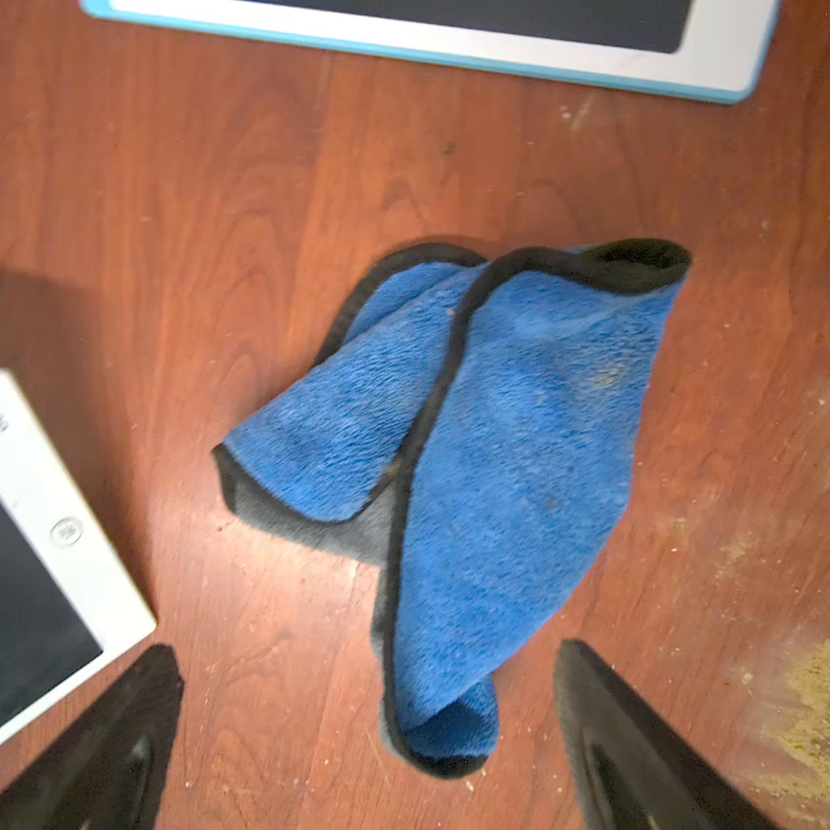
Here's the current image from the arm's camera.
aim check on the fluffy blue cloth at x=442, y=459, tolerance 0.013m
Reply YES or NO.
NO

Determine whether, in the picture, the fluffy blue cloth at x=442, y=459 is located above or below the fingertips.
above

